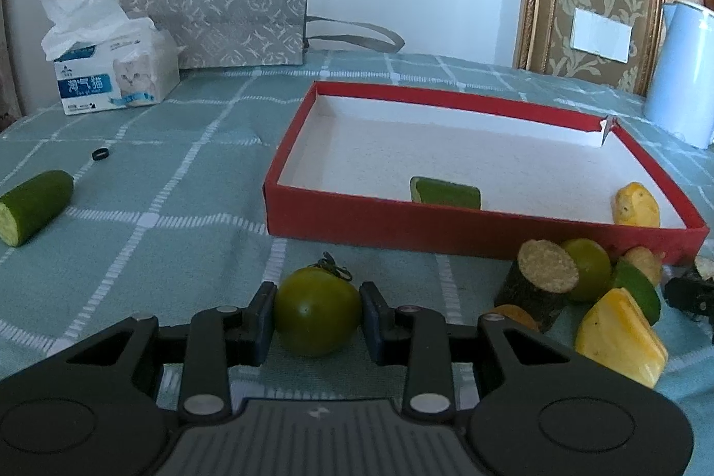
The red box located at (476, 224), when compared with the tissue box located at (116, 72) in the photo, sits on the right.
Horizontal move in the image needed to bring the tissue box located at (116, 72) to the green tomato located at (317, 310): right.
Along the image's vertical axis, the green tomato located at (317, 310) is displaced from the red box located at (476, 224) in this direction: down.
Looking at the image, the tissue box located at (116, 72) is positioned relative to the green tomato located at (317, 310) in this vertical direction: up.
Against the green tomato located at (317, 310), in depth from the camera, the red box located at (476, 224) is farther.
Against the green tomato located at (317, 310), in depth from the camera, the tissue box located at (116, 72) is farther.
